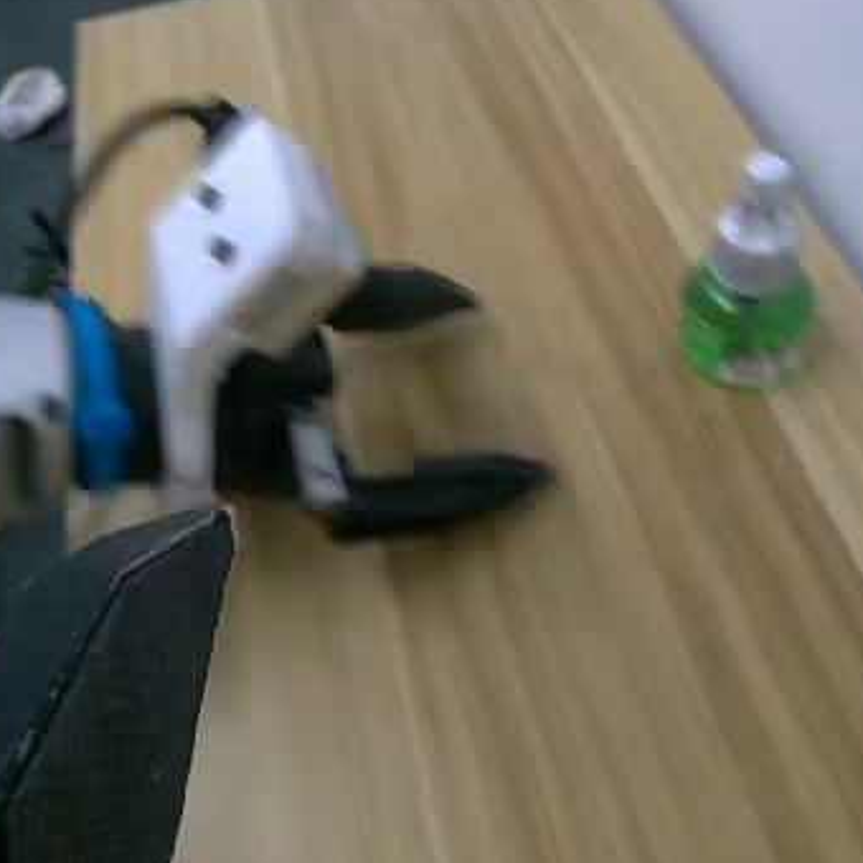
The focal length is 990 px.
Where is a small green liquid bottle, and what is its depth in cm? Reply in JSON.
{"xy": [744, 303], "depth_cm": 32.1}
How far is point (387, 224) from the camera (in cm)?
40.2
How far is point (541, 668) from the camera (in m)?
0.280
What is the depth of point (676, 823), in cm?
25.2
